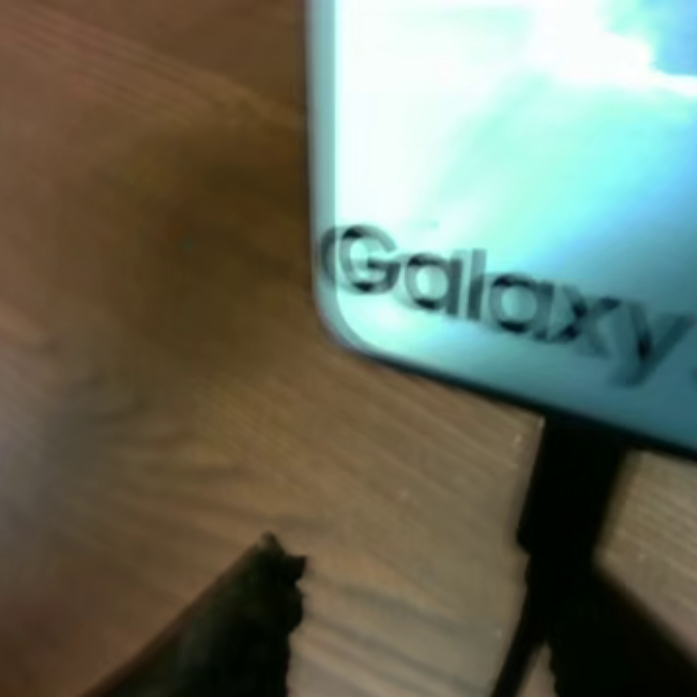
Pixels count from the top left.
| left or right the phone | right |
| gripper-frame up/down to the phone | 58 mm up |
